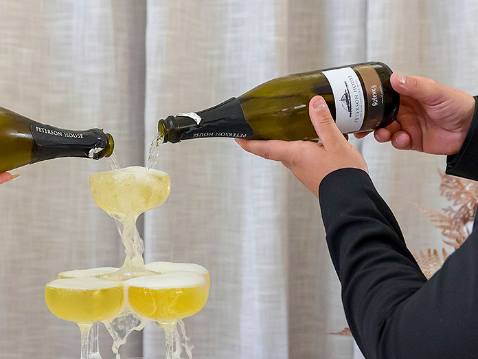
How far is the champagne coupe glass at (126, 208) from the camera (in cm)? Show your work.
Edges: (128, 166), (128, 279)
True size ≈ 15.1 cm
Apparent size = 279 - 166 = 113 px
Focal length ≈ 690 px
Depth = focal length × true size / apparent size = 690 × 15.1 / 113 = 92.2 cm
